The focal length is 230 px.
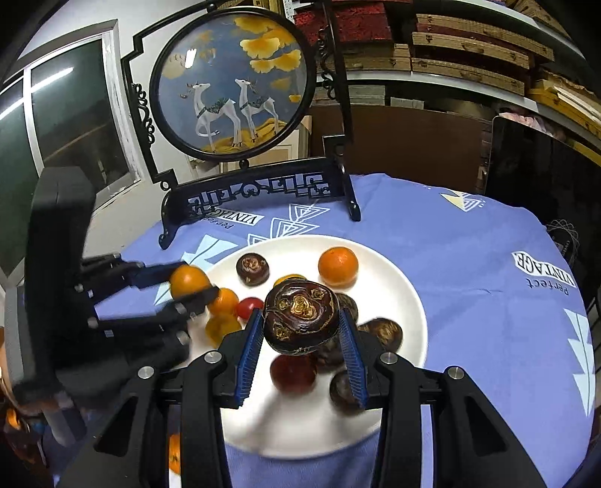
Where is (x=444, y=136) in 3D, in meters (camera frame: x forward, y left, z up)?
(0.743, -0.602, 0.500)

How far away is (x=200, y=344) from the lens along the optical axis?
0.707ft

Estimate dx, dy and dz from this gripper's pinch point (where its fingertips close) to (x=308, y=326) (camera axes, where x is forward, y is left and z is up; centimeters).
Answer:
(-2.7, -0.2, 0.4)

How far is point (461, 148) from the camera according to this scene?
0.725 meters

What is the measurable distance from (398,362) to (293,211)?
1.275 feet

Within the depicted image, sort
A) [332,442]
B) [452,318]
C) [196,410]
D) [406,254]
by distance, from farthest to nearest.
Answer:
[406,254]
[452,318]
[332,442]
[196,410]

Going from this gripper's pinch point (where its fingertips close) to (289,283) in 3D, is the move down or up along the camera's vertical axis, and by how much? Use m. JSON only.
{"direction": "up", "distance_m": 0.022}

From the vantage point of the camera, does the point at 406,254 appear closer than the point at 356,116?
Yes

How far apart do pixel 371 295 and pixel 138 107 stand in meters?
0.511

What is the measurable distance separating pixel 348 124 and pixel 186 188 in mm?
330

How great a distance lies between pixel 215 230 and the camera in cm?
41.6

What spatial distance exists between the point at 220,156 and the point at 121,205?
1.033 m

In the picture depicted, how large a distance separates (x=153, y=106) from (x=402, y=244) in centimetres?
50.0

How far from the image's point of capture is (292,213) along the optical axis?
427 millimetres

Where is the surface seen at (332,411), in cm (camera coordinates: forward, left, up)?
(15.7, -2.5, -12.7)

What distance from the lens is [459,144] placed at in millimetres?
723

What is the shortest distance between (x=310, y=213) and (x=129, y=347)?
0.369 metres

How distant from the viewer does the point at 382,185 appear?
47.2cm

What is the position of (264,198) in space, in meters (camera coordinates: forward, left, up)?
(0.446, 0.075, 0.113)

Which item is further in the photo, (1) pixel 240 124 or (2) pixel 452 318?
(1) pixel 240 124

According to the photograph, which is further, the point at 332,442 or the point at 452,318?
the point at 452,318

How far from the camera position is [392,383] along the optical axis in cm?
6.1

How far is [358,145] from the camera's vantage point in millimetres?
987

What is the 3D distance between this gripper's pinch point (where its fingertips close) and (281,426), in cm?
10.7

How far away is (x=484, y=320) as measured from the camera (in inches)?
7.51

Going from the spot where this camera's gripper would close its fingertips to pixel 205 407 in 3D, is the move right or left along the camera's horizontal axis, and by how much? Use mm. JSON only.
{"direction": "left", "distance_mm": 28}

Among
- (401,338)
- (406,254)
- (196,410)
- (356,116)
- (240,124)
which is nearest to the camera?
(196,410)
